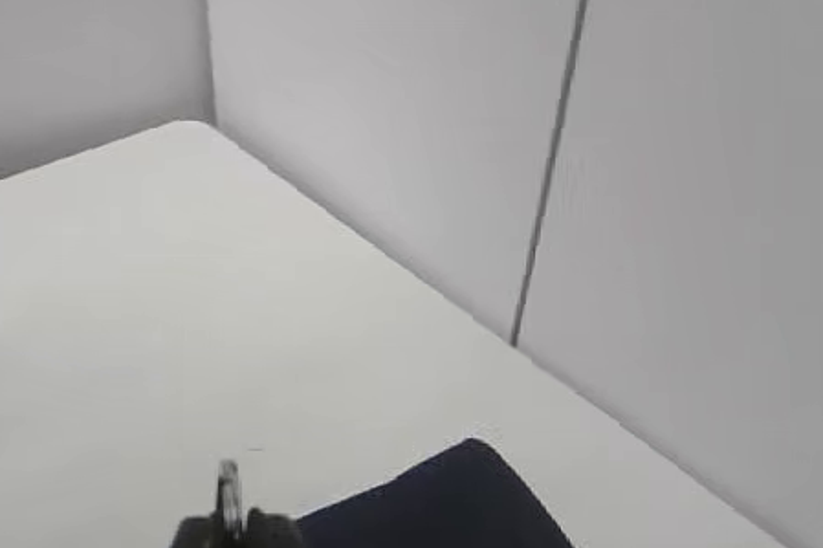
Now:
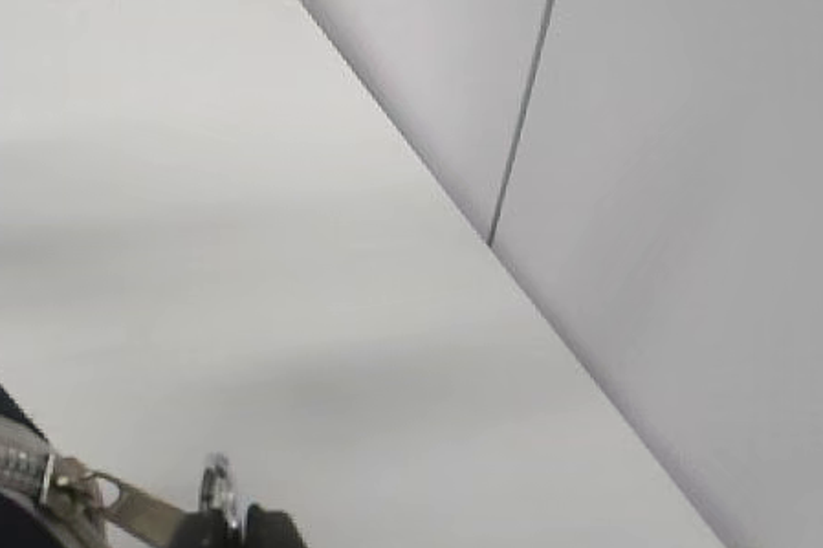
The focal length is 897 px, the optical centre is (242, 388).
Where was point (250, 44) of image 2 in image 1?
[230, 205]
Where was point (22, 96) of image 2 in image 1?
[70, 304]
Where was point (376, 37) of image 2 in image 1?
[345, 182]
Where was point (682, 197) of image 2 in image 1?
[707, 312]
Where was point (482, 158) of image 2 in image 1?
[493, 280]
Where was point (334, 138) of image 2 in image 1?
[349, 279]
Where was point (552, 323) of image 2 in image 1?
[596, 401]
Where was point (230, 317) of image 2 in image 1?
[365, 466]
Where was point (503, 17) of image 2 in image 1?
[494, 179]
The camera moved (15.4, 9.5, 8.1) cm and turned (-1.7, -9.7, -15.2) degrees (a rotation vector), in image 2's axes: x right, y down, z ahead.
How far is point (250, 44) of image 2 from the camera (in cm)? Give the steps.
In image 1: (230, 205)
Lens distortion: small
Corrected for the turn = (230, 205) rotated by (1.7, 9.7, 15.2) degrees = (435, 198)
Disparity in x = 435 - 250 = 185 px
Pixels from centre = 435 - 242 = 193 px
Depth = (focal length × move right - pixels from centre × move ahead) / disparity = (897 × 15.4 - 193 × 8.1) / 185 = (13813.8 - 1563.3) / 185 = 12250.5 / 185 = 66.2 cm
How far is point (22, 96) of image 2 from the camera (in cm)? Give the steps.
In image 1: (70, 304)
Lens distortion: small
Corrected for the turn = (70, 304) rotated by (1.7, 9.7, 15.2) degrees = (253, 257)
Disparity in x = 253 - 22 = 231 px
Pixels from centre = 253 - 242 = 11 px
Depth = (focal length × move right - pixels from centre × move ahead) / disparity = (897 × 15.4 - 11 × 8.1) / 231 = (13813.8 - 89.1) / 231 = 13724.7 / 231 = 59.4 cm
